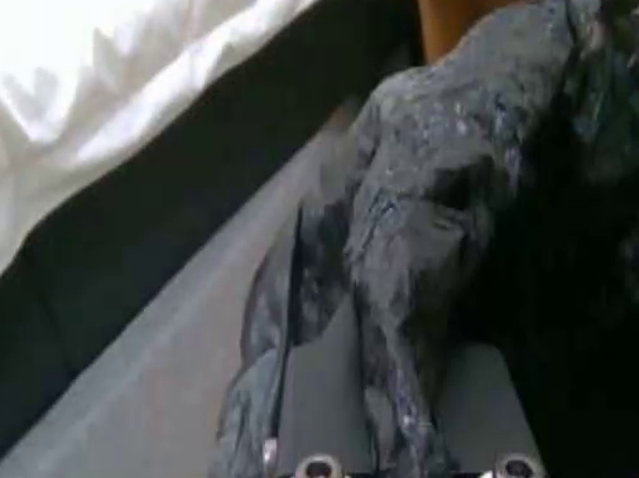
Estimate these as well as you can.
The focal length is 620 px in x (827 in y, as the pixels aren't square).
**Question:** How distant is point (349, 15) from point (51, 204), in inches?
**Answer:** Close to 21.8 in.

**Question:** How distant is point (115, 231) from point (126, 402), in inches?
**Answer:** Close to 4.3 in.

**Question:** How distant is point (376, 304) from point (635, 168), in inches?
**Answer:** Close to 3.8 in.

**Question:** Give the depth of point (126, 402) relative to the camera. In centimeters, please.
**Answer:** The depth is 50.0 cm.

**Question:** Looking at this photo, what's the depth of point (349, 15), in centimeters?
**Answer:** About 90.2 cm.

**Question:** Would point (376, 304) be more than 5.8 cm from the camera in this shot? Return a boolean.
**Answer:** true

